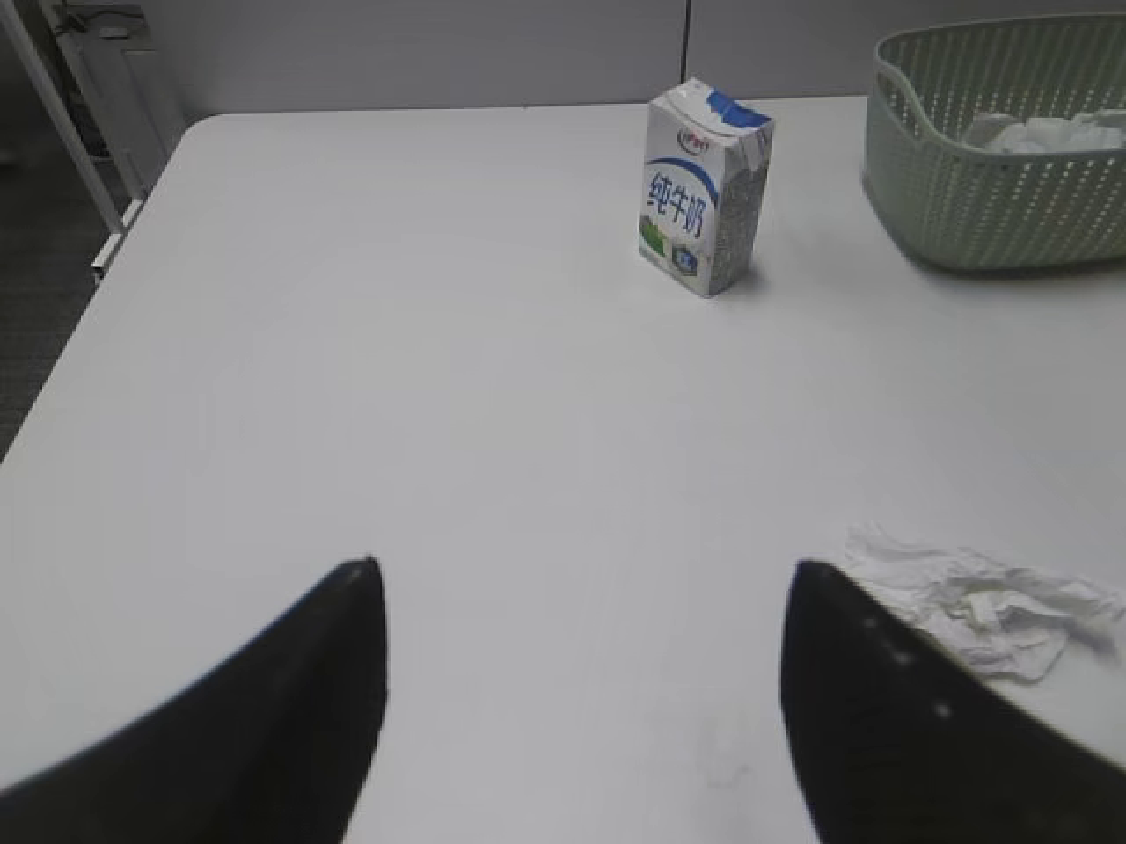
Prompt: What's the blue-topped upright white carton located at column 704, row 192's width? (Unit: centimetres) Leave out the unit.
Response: 6.9

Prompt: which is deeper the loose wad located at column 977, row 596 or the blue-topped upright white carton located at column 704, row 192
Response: blue-topped upright white carton

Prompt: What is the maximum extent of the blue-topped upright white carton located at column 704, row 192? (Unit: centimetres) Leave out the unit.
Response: 11.4

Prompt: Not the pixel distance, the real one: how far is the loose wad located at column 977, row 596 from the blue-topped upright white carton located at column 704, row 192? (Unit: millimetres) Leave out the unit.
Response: 244

